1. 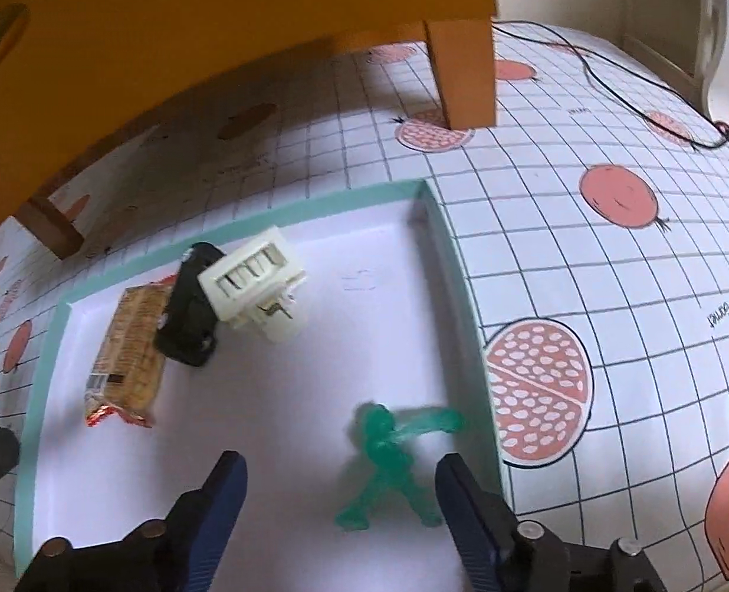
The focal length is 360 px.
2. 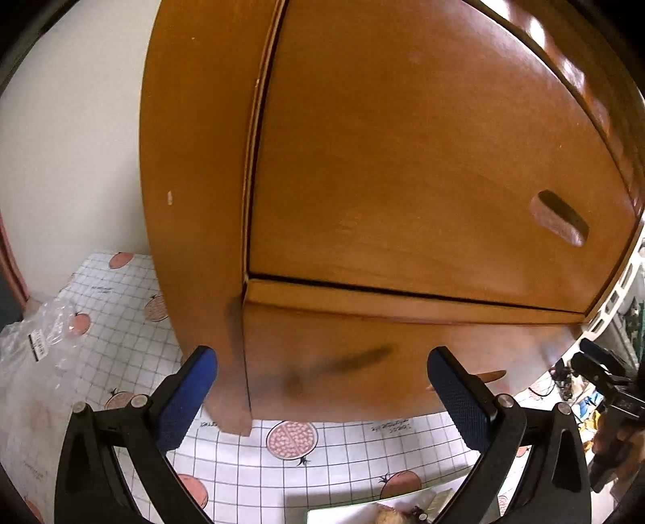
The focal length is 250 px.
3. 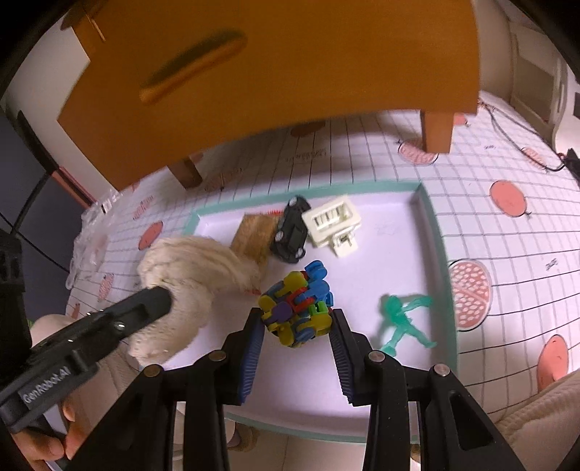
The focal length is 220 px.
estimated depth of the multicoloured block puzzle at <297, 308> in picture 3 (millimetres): 109
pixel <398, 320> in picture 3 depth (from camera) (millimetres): 150
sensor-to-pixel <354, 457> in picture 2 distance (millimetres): 267
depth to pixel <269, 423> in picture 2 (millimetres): 287
